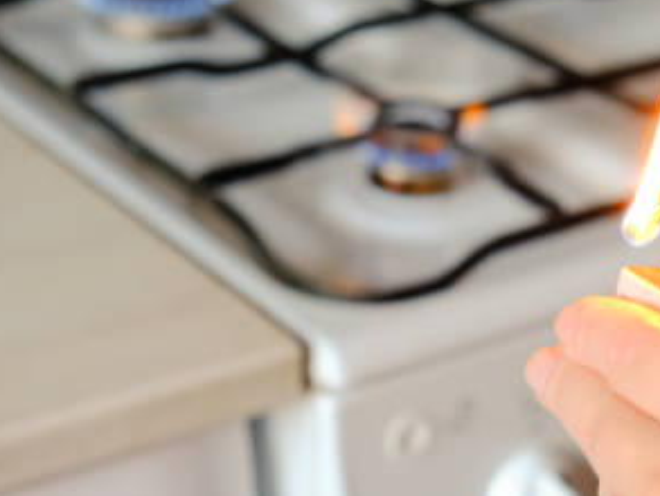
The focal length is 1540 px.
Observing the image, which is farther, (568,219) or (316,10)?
(316,10)

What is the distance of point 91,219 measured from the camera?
2.47 ft

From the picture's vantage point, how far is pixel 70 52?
0.96 m

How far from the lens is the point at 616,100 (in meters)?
0.88

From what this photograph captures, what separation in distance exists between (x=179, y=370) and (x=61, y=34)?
1.30 ft

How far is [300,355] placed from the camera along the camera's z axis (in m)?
0.66

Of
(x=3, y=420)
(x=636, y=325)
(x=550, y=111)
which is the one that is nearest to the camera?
(x=636, y=325)

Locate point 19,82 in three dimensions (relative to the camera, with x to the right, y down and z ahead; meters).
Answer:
(-0.18, -0.10, 0.91)

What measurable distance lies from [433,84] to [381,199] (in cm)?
16

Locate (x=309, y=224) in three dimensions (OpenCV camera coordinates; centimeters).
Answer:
(-1, -1, 78)

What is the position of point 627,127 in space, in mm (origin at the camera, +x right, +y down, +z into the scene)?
(172, -70, 880)

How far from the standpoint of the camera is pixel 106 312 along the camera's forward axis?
0.68 m

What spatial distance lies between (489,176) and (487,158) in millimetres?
10

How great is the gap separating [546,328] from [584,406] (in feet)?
0.68

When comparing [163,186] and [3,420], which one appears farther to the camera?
[163,186]

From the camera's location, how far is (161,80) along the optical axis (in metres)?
0.91

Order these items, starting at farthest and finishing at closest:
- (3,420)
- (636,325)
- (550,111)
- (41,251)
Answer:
1. (550,111)
2. (41,251)
3. (3,420)
4. (636,325)

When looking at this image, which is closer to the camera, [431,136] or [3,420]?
[3,420]

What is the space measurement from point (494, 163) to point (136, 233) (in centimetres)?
19

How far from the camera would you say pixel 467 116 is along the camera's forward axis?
0.84m

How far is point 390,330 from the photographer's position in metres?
0.67

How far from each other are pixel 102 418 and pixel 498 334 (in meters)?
0.19

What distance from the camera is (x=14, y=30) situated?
0.99 meters
